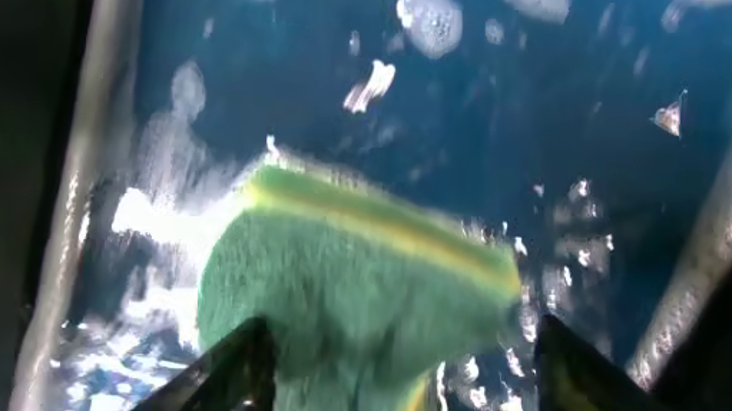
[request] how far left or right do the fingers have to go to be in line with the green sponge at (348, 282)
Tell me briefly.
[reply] Probably 1.1 cm to the left.
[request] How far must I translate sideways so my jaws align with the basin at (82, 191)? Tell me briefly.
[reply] Just about 8.2 cm to the left.
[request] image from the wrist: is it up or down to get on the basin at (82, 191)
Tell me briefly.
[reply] Move up in the image.
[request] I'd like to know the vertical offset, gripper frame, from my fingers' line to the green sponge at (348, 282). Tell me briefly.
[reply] Jog 0.8 cm up.
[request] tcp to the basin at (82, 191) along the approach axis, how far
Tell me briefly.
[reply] Roughly 3.4 cm ahead of the tips.
